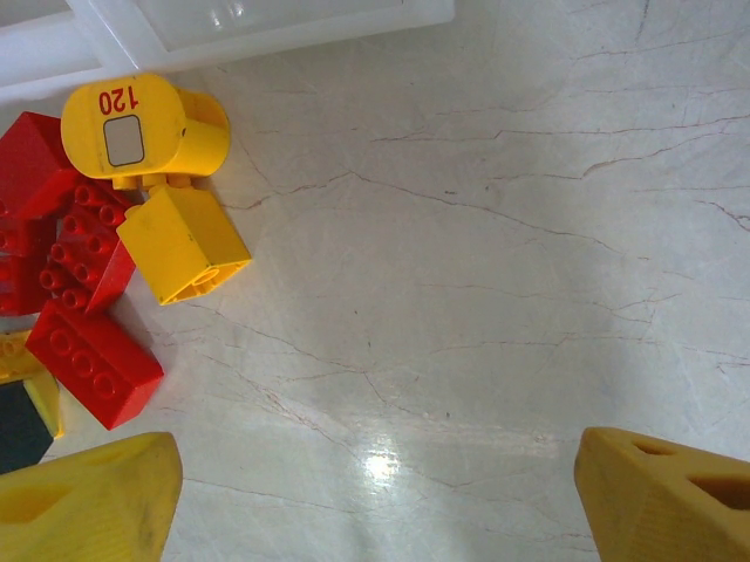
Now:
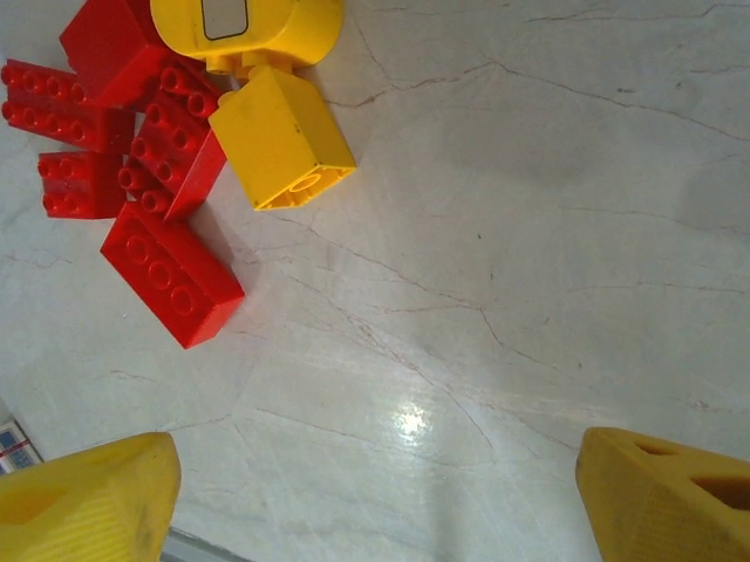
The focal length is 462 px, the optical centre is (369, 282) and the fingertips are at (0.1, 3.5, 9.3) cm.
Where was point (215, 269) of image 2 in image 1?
[134, 354]
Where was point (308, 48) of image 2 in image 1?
[202, 165]
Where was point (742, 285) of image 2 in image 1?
[555, 339]
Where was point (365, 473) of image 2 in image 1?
[284, 529]
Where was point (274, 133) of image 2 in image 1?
[172, 241]
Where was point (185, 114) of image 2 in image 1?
[98, 223]
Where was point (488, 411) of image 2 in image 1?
[381, 460]
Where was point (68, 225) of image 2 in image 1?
out of view
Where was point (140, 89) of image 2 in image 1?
[57, 202]
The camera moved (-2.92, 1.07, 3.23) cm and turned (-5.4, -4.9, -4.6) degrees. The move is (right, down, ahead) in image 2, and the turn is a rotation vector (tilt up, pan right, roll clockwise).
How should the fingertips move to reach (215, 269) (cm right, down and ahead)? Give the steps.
Same point in image 1: (134, 354)
Lens distortion: small
Without the rotation = (134, 354) rotated by (5.4, 4.9, 4.6) degrees = (180, 291)
Parallax in x = 180 − 215 = -35 px
Pixels from centre = 180 − 369 = -189 px
Depth = (focal length × move right − pixels from centre × move ahead) ÷ parallax = (462 × (-2.92) − (-189) × 3.23) ÷ (-35) = (-1349.04 − (-610.47)) ÷ (-35) = -738.57 ÷ (-35) = 21.1 cm
Right of the camera = (x − centre x) × depth ÷ focal length = (215 − 369) × 21.1 ÷ 462 = -7.0 cm
Down from the camera = (y − centre y) × depth ÷ focal length = (269 − 282) × 21.1 ÷ 462 = -0.6 cm
Offset = (right, down, depth) − fingertips = (-7.0, -0.6, 21.1) − (0.1, 3.5, 9.3) = (-7.1, -4.1, 11.8) cm
Would the fingertips close on that exact spot? no
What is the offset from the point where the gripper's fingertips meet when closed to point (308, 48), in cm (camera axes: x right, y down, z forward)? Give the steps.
Same point in image 1: (202, 165)
Lens distortion: small
Without the rotation = (202, 165) rotated by (5.4, 4.9, 4.6) degrees = (253, 110)
Parallax in y = 110 − 48 = 62 px
Pixels from centre = 110 − 282 = -172 px
Depth = (focal length × move down − pixels from centre × move ahead) ÷ parallax = (462 × 1.07 − (-172) × 3.23) ÷ 62 = (494.34 − (-555.56)) ÷ 62 = 1049.9 ÷ 62 = 16.9 cm
Right of the camera = (x − centre x) × depth ÷ focal length = (308 − 369) × 16.9 ÷ 462 = -2.2 cm
Down from the camera = (y − centre y) × depth ÷ focal length = (48 − 282) × 16.9 ÷ 462 = -8.6 cm
Offset = (right, down, depth) − fingertips = (-2.2, -8.6, 16.9) − (0.1, 3.5, 9.3) = (-2.3, -12.1, 7.6) cm
Would the fingertips close on that exact spot? no
